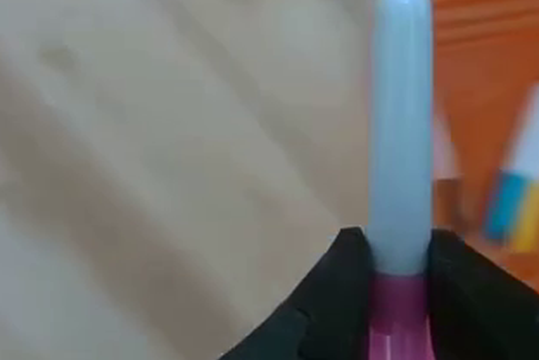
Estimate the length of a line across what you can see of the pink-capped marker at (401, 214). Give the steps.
Actual size: about 1.1 cm
Edge pixels: (370, 214), (430, 214)
Size in pixels = 430 - 370 = 60 px
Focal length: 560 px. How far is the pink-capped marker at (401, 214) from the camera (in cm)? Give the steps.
Distance from the camera = focal length * actual size / size in pixels = 560 * 1.1 / 60 = 10.3 cm
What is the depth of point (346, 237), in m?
0.101
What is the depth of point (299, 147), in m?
0.282
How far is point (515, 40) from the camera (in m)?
0.294
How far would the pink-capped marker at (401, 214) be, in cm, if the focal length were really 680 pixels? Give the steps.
Distance from the camera = focal length * actual size / size in pixels = 680 * 1.1 / 60 = 12.5 cm
